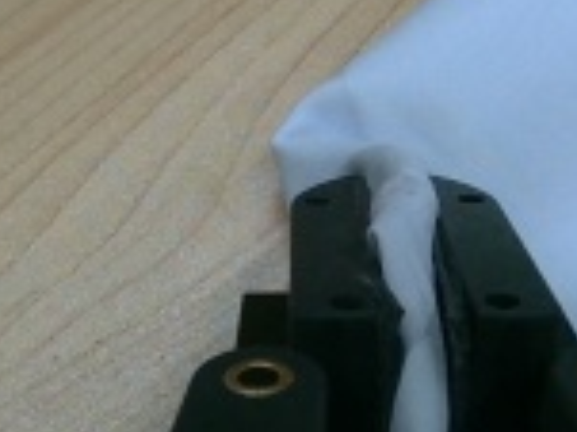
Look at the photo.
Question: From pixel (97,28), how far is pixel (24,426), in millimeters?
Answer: Around 68mm.

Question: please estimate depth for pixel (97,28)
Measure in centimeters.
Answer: Depth: 14.0cm.

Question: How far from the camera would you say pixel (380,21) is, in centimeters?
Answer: The depth is 14.0cm.

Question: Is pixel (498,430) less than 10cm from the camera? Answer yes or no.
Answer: yes

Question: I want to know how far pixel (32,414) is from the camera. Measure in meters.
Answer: Roughly 0.106m from the viewpoint.

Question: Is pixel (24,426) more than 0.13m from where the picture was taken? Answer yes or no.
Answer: no

